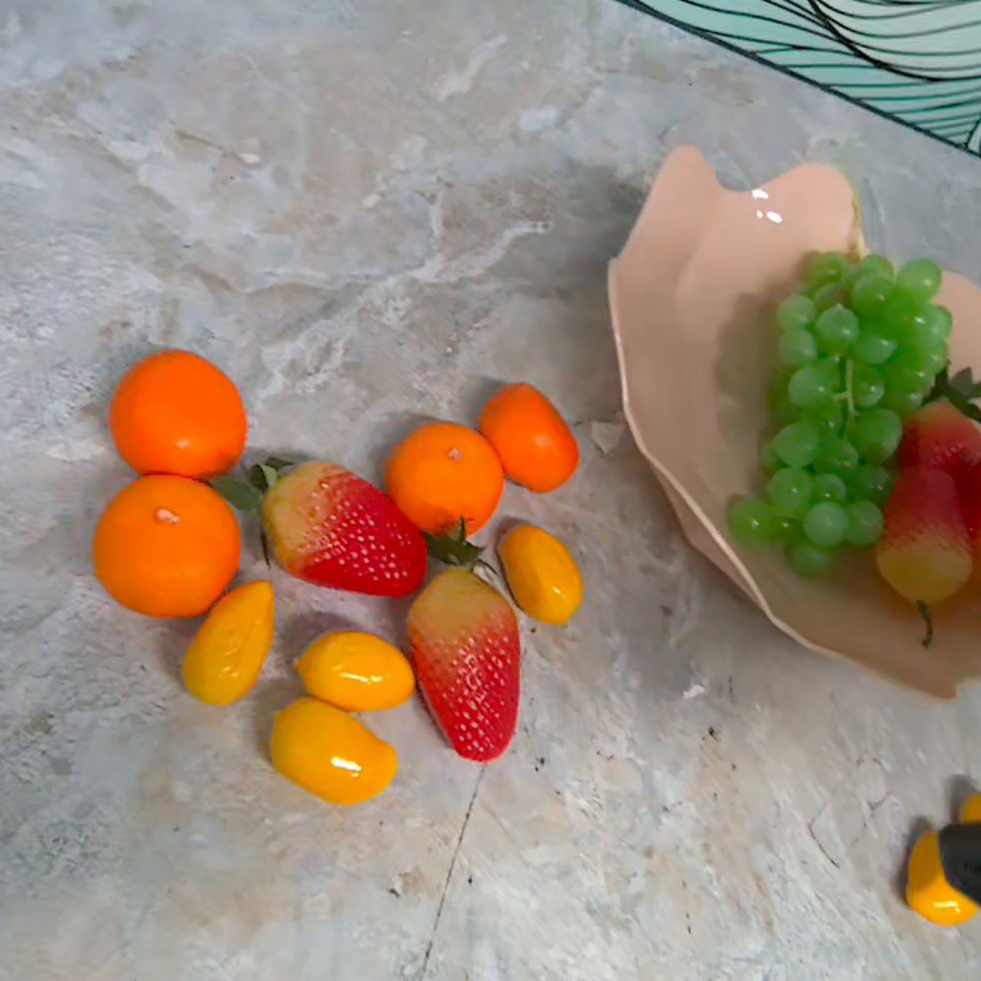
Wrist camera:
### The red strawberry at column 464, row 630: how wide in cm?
3.5 cm

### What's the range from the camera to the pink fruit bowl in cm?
41.5 cm

